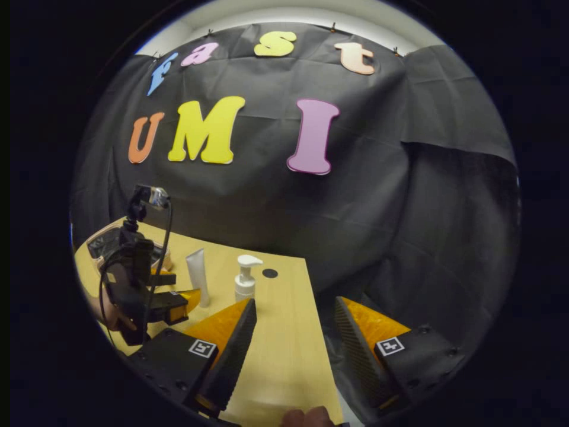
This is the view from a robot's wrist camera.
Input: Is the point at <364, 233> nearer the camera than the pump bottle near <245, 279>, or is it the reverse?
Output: The pump bottle near <245, 279>.
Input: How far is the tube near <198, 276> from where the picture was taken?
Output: 38.0 centimetres.
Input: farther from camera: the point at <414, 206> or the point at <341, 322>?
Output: The point at <414, 206>.
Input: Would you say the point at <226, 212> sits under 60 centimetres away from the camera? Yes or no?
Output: No.
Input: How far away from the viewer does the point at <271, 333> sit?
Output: 38.0 centimetres.
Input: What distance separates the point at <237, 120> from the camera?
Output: 65.2 centimetres.
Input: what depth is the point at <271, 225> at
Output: 77.8 centimetres.
